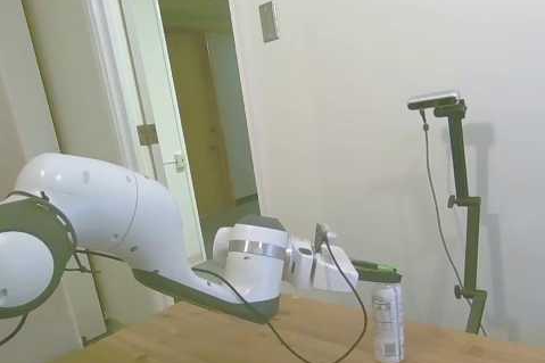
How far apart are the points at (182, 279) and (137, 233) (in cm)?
9.7
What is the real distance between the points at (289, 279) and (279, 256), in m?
0.104
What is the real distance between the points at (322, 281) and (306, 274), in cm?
2.9
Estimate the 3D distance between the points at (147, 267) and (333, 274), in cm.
31.1
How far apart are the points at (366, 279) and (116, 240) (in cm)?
45.8
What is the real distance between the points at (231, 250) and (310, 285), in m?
0.149
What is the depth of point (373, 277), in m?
0.833
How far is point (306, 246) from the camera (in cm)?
81.1
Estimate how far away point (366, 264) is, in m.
0.870
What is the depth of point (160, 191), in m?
0.590
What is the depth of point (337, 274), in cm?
75.7
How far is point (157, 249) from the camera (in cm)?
58.4
